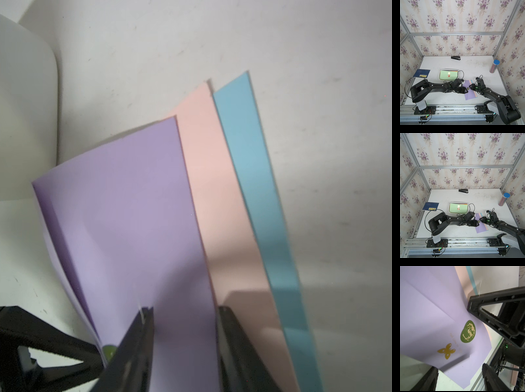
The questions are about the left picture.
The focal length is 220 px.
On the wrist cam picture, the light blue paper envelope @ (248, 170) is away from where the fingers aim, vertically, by 5.6 cm up.
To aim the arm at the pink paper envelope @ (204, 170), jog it 1.0 cm to the right and 5.2 cm up.
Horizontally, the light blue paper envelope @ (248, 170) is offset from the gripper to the right.
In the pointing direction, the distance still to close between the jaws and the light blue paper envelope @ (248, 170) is 2.1 cm.
